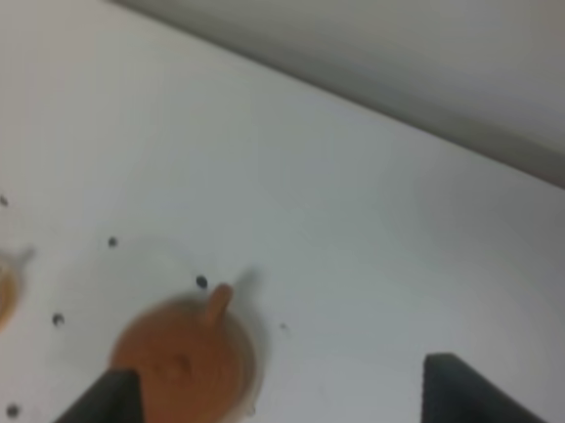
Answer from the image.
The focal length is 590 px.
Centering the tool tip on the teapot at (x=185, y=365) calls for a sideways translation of 4.0 cm left.
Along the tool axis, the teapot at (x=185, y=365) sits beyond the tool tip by 22.4 cm.
